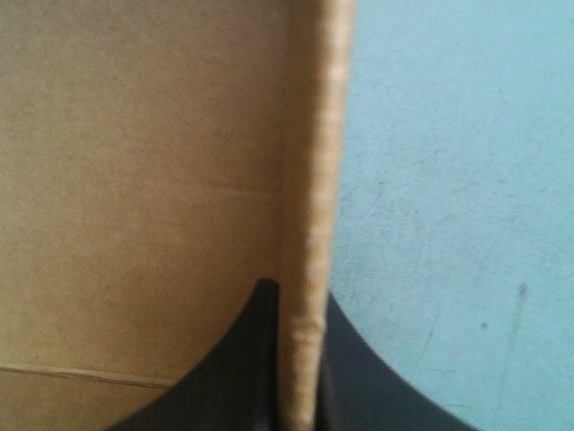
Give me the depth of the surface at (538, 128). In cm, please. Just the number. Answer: 32.9
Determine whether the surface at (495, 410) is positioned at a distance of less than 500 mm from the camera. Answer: Yes
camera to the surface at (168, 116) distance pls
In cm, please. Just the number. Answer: 15.5
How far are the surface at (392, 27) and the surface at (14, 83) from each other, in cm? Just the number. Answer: 26.8
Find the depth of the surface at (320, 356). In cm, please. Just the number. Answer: 8.2
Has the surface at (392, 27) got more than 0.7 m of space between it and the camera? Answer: No
